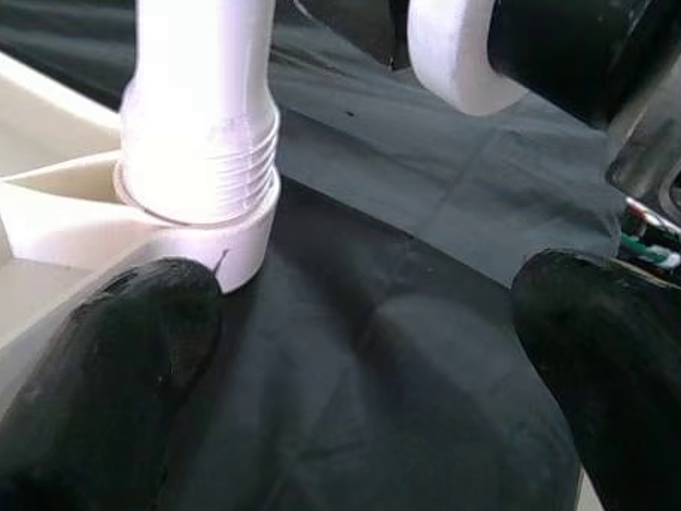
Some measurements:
The distance between the lens and point (260, 206) is 204 mm.
Straight-line distance, point (592, 315) to point (601, 334): 3 mm.
Compared with point (499, 489), point (398, 350) is farther from the lens by 34 mm.
Looking through the camera, point (637, 362) is about 70 mm away.
A string stretched from point (604, 376) to point (499, 489) would measure 131 mm.
